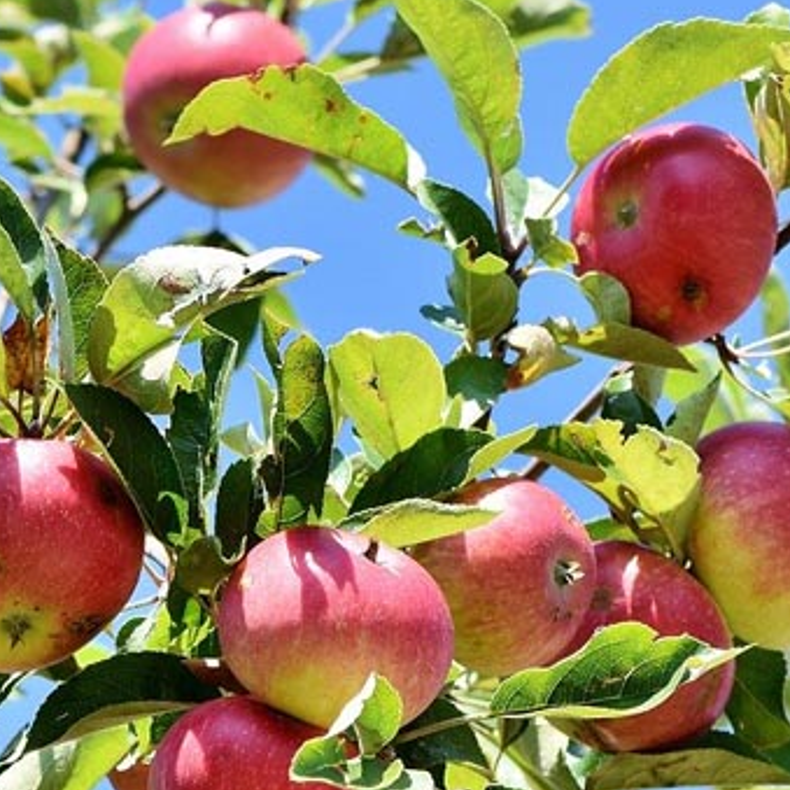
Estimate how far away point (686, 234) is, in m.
2.398
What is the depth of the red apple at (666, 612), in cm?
233.2
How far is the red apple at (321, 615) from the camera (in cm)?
194.5
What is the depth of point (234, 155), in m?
3.488
